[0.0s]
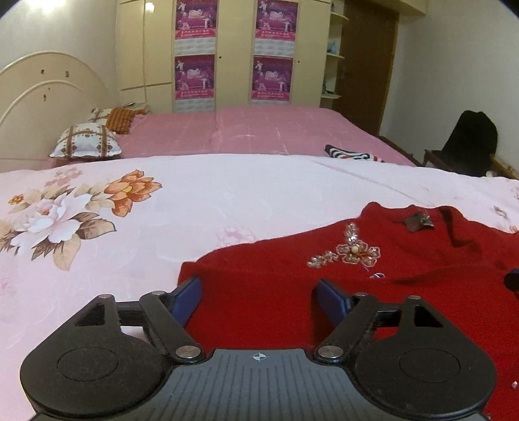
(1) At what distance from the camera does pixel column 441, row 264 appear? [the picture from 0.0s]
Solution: Close to 6.9 in.
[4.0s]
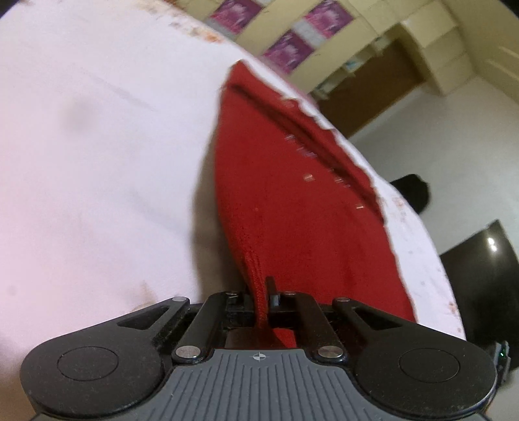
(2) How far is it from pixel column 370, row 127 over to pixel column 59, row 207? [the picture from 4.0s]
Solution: Looks like 157.7 in.
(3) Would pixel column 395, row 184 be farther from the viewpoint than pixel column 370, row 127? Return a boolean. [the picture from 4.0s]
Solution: False
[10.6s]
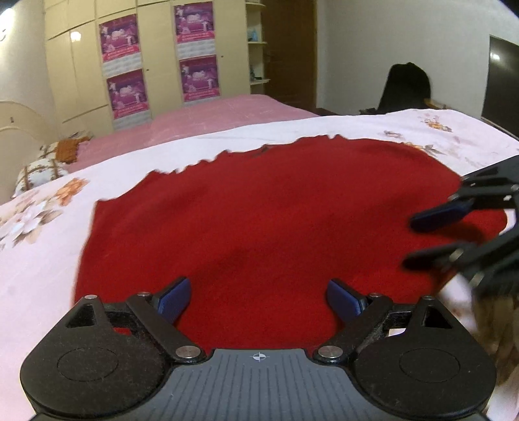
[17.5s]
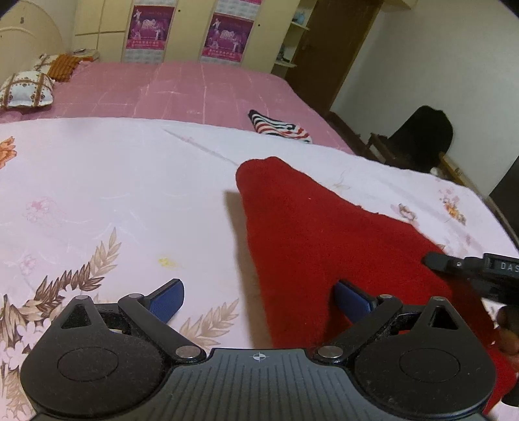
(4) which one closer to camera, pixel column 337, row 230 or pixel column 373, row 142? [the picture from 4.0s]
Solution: It's pixel column 337, row 230.
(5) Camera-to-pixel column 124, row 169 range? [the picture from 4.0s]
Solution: It's 4.9 in away.
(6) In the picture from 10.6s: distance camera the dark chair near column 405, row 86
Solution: The depth is 68.3 in.
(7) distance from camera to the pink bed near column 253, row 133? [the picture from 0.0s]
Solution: It's 42.3 in away.
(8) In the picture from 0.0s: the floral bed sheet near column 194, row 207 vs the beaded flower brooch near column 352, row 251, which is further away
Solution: The farther one is the floral bed sheet.
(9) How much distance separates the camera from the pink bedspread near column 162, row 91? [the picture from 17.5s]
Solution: 35.2 in from the camera.
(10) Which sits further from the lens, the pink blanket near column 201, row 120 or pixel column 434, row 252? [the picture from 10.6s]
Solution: The pink blanket near column 201, row 120.
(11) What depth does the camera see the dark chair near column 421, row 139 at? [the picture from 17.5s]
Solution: About 69.9 in from the camera.
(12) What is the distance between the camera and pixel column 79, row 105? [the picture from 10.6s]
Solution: That's 65.0 in.
